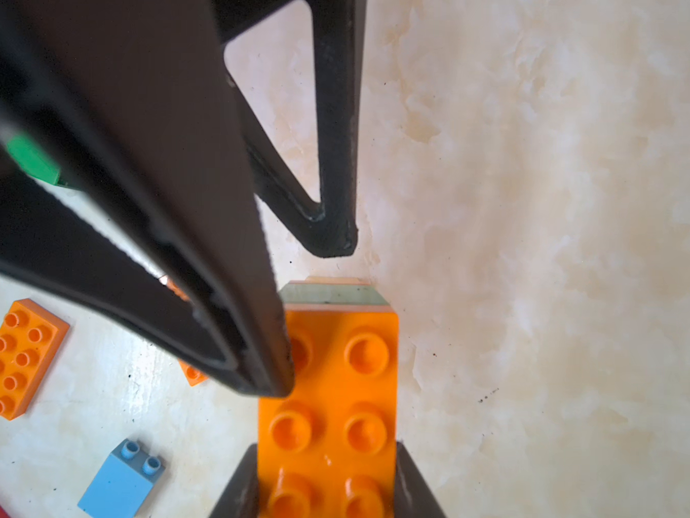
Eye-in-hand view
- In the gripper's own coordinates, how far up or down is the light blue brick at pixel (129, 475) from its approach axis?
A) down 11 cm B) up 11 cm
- A
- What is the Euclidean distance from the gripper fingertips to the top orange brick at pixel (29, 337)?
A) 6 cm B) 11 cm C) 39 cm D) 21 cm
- D
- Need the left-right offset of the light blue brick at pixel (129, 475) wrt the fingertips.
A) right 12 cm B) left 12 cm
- B
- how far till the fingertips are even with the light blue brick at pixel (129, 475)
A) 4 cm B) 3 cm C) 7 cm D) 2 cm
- C
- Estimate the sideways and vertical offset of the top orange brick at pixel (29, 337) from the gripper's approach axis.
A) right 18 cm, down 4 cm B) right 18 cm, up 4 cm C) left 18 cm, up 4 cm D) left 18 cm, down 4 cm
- D
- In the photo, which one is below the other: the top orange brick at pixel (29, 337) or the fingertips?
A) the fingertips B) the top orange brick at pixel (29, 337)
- A
